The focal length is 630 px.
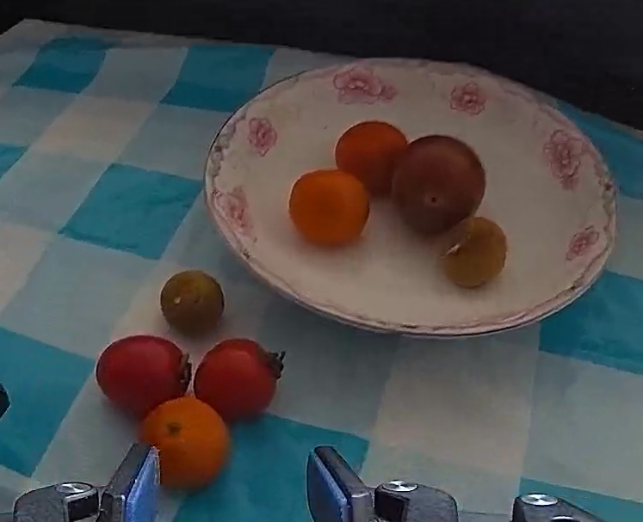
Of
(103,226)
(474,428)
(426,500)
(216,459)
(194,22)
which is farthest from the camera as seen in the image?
(194,22)

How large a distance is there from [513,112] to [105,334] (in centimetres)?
22.7

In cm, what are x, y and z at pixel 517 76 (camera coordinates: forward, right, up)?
(34.9, 11.6, 10.7)

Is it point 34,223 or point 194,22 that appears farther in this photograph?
point 194,22

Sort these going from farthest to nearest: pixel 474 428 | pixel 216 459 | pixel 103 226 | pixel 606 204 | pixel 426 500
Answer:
1. pixel 103 226
2. pixel 606 204
3. pixel 474 428
4. pixel 216 459
5. pixel 426 500

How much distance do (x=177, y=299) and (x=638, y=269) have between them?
20.8 centimetres

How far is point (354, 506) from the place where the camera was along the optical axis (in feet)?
0.329

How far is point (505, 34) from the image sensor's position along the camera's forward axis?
0.334m

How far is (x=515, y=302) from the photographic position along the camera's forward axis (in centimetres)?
24.2

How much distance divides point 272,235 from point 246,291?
27mm

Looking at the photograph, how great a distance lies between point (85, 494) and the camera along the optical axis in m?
0.093

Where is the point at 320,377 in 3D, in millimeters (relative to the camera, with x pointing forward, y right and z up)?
(238, 0, -44)

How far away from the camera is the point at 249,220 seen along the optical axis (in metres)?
0.271

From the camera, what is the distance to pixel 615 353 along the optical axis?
24.5cm

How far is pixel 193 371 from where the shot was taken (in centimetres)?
23.9

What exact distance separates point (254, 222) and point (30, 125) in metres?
0.174

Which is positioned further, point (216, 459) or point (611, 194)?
point (611, 194)

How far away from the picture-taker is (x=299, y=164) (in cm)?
30.9

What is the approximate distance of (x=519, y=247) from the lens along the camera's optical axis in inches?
10.66

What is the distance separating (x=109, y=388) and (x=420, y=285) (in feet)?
0.424

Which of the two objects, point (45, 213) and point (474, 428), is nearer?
point (474, 428)

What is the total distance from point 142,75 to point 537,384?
0.291 m

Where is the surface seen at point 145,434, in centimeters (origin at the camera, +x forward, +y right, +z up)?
(19.8, -5.7, -5.7)
